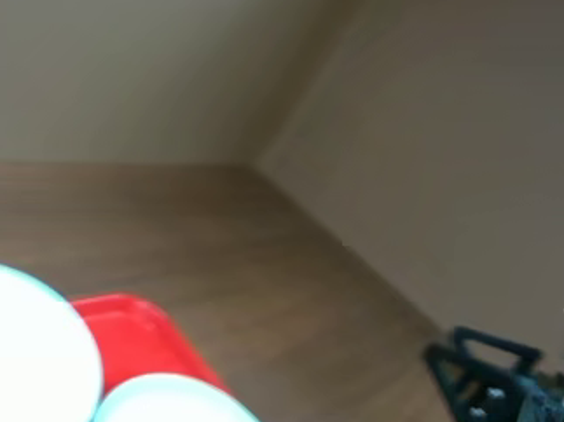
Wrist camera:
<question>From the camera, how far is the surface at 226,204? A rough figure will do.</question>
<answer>around 94 cm</answer>
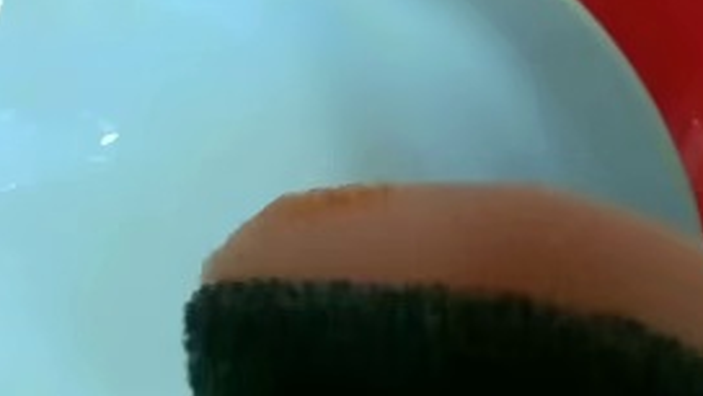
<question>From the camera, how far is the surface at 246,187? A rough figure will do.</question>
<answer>around 16 cm</answer>
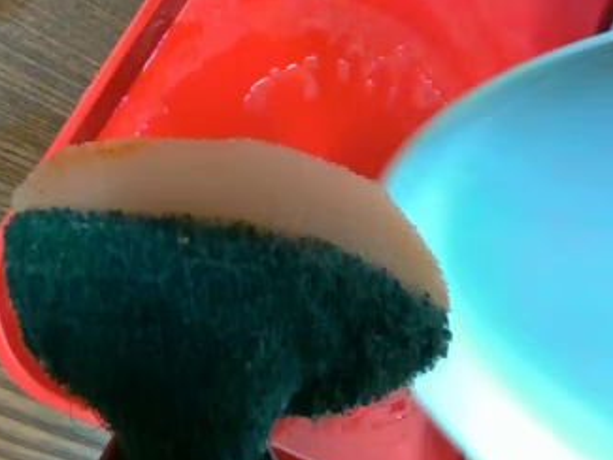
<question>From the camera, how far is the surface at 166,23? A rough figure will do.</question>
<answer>around 19 cm</answer>
